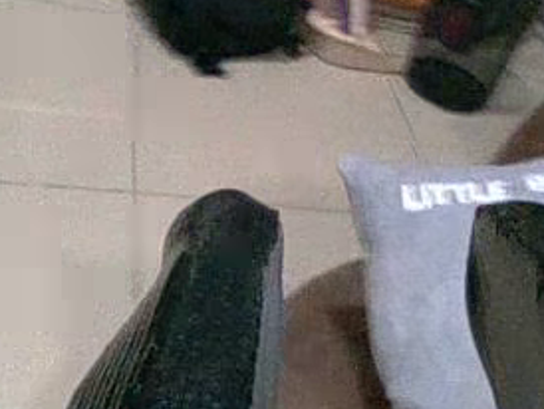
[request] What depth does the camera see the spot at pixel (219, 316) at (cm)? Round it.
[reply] 7 centimeters
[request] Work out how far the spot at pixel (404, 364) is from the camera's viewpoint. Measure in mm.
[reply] 518 millimeters
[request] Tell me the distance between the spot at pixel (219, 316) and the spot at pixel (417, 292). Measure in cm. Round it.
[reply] 47 centimeters
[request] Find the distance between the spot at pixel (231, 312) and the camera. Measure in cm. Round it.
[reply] 7 centimeters
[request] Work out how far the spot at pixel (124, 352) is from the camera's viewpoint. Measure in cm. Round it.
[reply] 7 centimeters
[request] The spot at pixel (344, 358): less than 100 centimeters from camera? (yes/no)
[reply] yes
